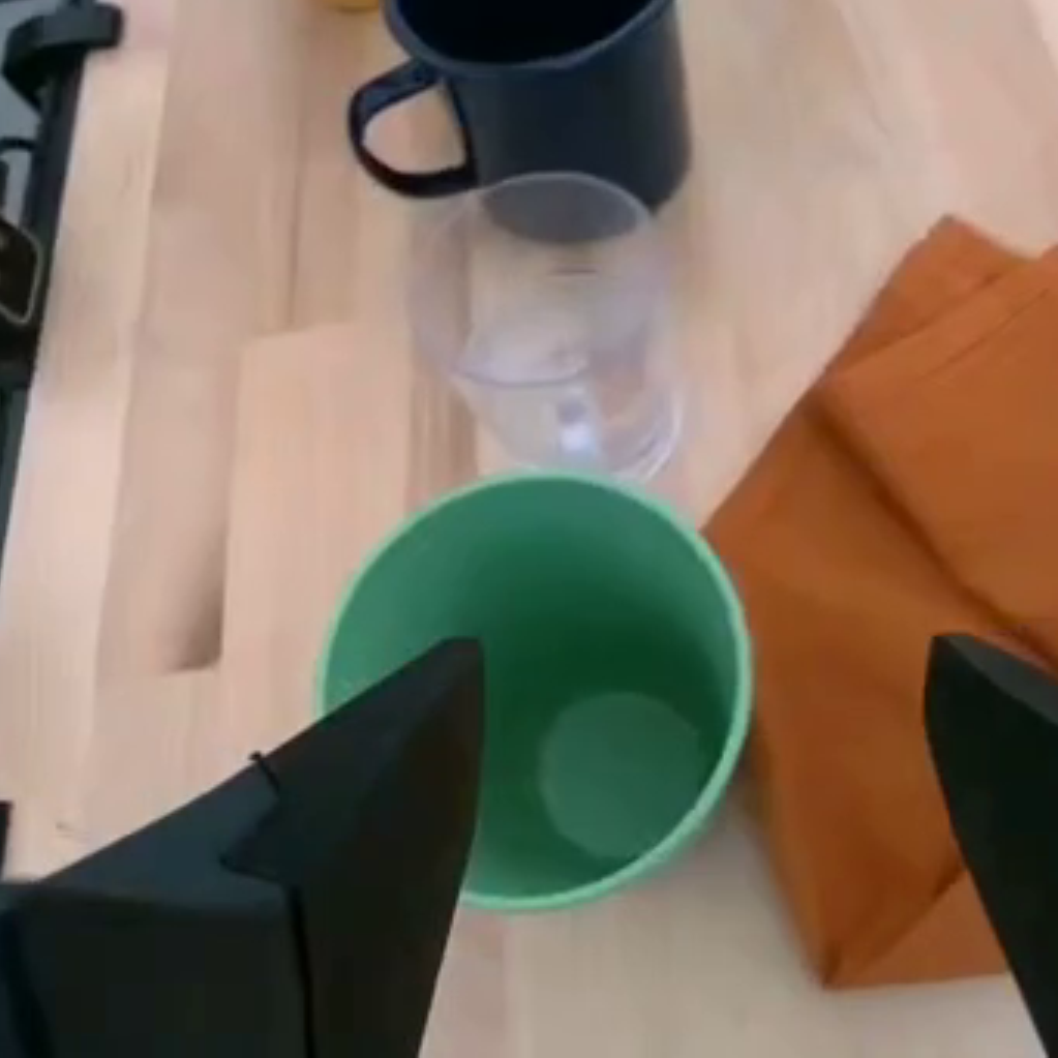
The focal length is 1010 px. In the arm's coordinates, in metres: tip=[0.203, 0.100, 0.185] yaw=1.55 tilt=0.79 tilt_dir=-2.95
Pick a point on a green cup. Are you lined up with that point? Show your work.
Green cup: pixel (538, 687)
Where the gripper would land if lowered straight down: (781, 831)
Error right in the picture ~ -0.067 m
Error up in the picture ~ 0.041 m
Picture right, in the arm's axes = (cos(yaw), sin(yaw)) = (cos(1.55), sin(1.55)) = (0.021, 1.000)
Picture up, in the arm's axes = (-sin(yaw), cos(yaw)) = (-1.000, 0.021)
Move = error right * picture right + error up * picture up = -0.067 * (0.021, 1.000) + 0.041 * (-1.000, 0.021) = (-0.042, -0.066) m
New position = tip + move = (0.203, 0.100) + (-0.042, -0.066) = (0.161, 0.034) m
Length of the move = sqrt((-0.042)**2 + (-0.066)**2) = 0.078 m
Lined up (within 0.02 m)? 0.078 >= 0.02, so no
